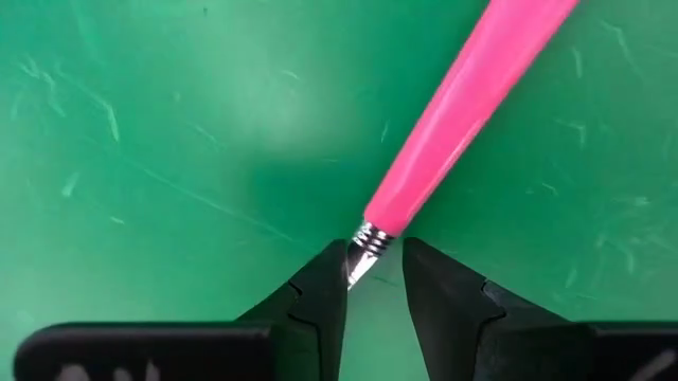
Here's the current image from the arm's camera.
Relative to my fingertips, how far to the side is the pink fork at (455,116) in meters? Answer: It's 0.020 m to the right.
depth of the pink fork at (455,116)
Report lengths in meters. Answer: The depth is 0.091 m.
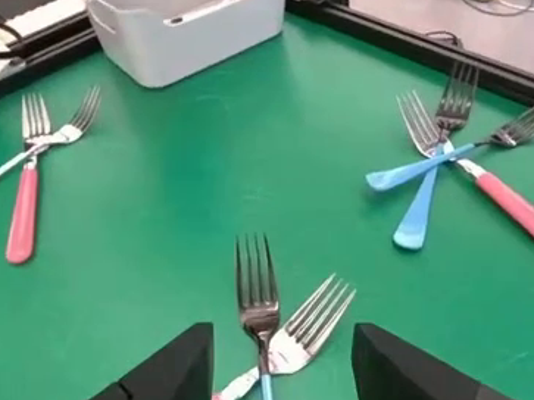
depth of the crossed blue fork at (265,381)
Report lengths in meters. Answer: The depth is 0.276 m.
